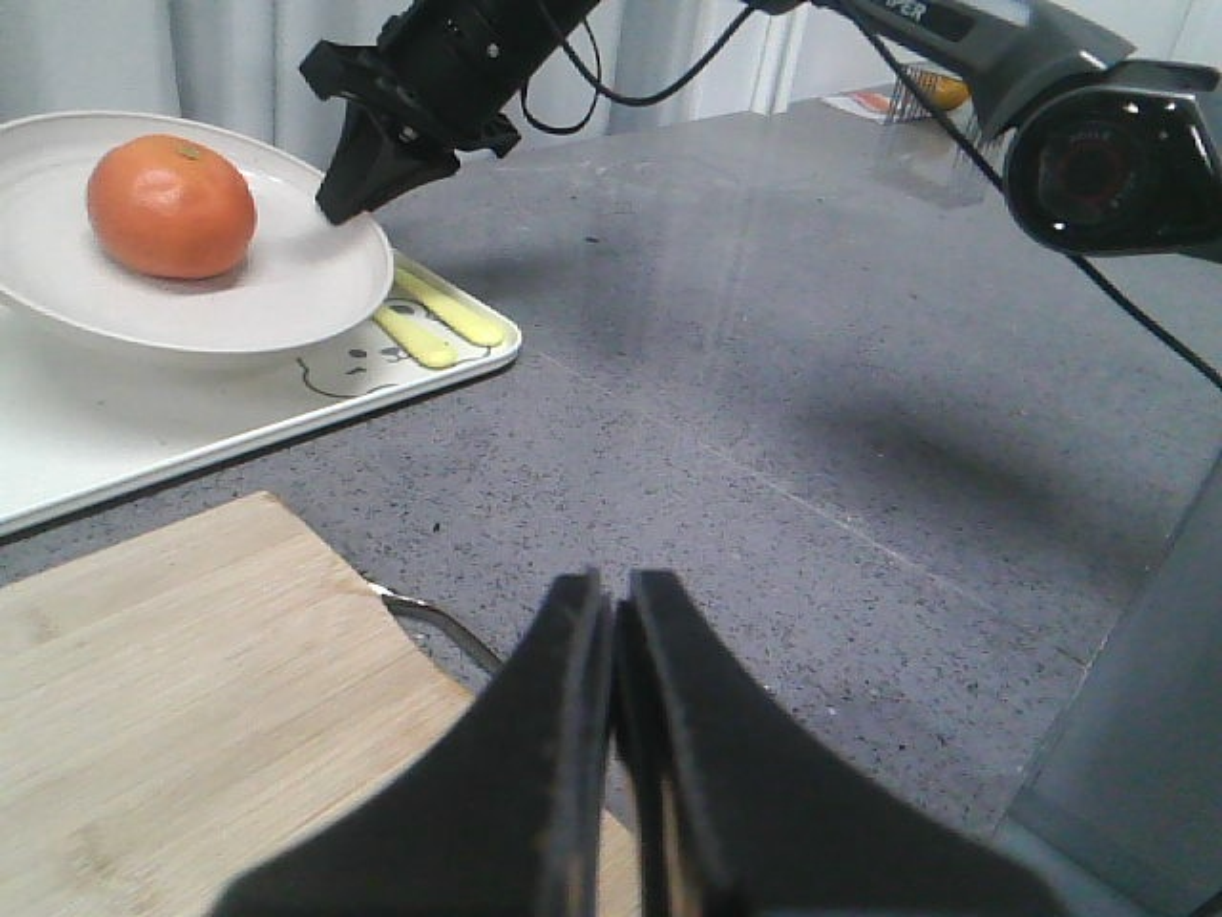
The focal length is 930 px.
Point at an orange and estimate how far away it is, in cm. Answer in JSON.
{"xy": [172, 205], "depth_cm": 43.2}
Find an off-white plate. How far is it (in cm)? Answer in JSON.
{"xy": [312, 277], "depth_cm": 50.4}
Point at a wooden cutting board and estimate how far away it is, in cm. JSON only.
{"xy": [214, 688], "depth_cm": 31.1}
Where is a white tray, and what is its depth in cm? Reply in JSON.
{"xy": [100, 425], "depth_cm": 44.1}
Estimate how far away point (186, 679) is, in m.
0.313
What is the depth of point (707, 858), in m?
0.062
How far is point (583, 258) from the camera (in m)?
0.706
